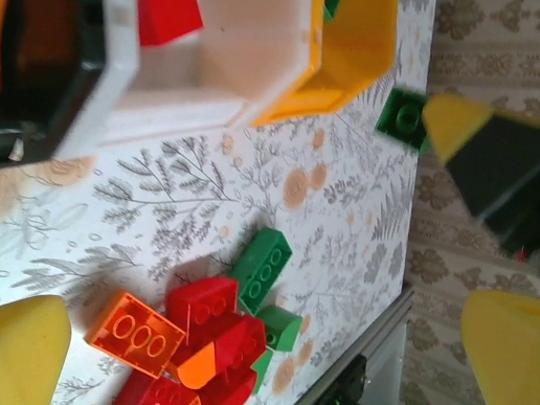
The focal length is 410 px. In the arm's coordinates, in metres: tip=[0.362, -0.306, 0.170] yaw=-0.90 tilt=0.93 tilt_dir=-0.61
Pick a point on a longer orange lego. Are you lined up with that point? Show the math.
Longer orange lego: at (131, 333)
Where the gripper would land, going straight down: (2, 196)
Gap right in the picture ≈ 0.049 m
Gap up in the picture ≈ -0.091 m
Picture right, in the arm's axes = (cos(yaw), sin(yaw)) = (cos(-0.90), sin(-0.90)) = (0.622, -0.783)
Picture up, in the arm's axes = (-sin(yaw), cos(yaw)) = (0.783, 0.622)
Move = gap right * picture right + gap up * picture up = 0.049 * (0.622, -0.783) + (-0.091) * (0.783, 0.622) = (-0.041, -0.095) m
Goal = tip + move = (0.362, -0.306) + (-0.041, -0.095) = (0.321, -0.401) m
Distance to move = sqrt((-0.041)^2 + (-0.095)^2) = 0.103 m
Lined up (within 0.02 m)? 0.103 >= 0.02, so no
